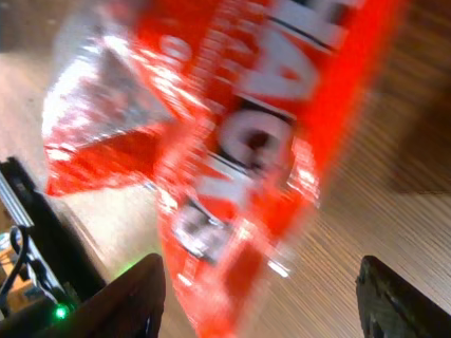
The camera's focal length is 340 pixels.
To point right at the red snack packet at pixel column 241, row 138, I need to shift 5 mm to the left and 36 mm up.
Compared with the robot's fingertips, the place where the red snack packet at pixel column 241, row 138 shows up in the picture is higher.
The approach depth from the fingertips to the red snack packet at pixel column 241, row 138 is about 9 mm.
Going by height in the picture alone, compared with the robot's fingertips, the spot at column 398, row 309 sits lower.
